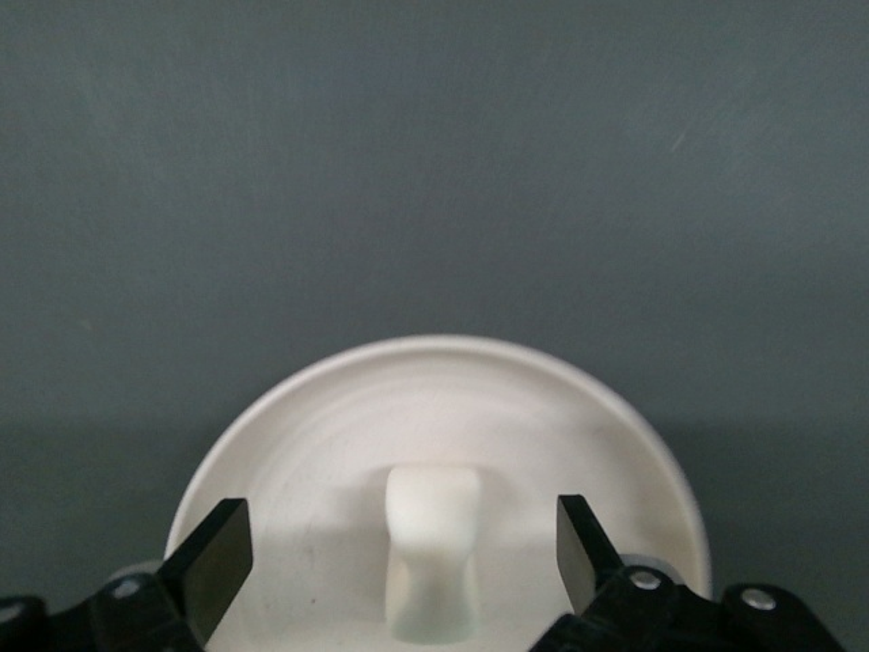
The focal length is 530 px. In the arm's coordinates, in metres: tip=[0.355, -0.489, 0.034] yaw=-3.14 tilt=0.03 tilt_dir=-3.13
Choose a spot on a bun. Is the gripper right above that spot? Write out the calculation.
Bun: pixel (433, 563)
Where the gripper would land: (408, 484)
Gap right in the picture ≈ 0.009 m
Gap up in the picture ≈ -0.028 m
Picture right, in the arm's axes = (cos(yaw), sin(yaw)) = (cos(-3.14), sin(-3.14)) = (-1.000, -0.002)
Picture up, in the arm's axes = (-sin(yaw), cos(yaw)) = (0.002, -1.000)
Move = gap right · picture right + gap up · picture up = 0.009 · (-1.000, -0.002) + (-0.028) · (0.002, -1.000) = (-0.009, 0.028) m
Goal = tip + move = (0.355, -0.489) + (-0.009, 0.028) = (0.346, -0.461) m
Length of the move = √((-0.009)² + 0.028²) = 0.029 m
Lined up (within 0.02 m)? 0.029 ≥ 0.02, so no
